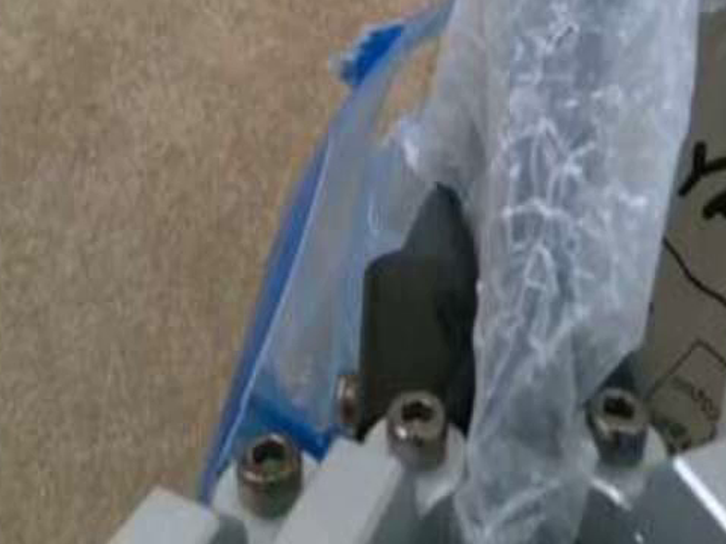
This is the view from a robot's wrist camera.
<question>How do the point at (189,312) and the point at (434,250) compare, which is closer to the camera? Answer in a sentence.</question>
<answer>I'd say the point at (434,250).</answer>
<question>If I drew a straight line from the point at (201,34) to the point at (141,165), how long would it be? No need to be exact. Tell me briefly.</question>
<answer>Best guess: 87 mm.</answer>
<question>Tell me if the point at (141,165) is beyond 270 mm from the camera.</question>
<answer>Yes.</answer>
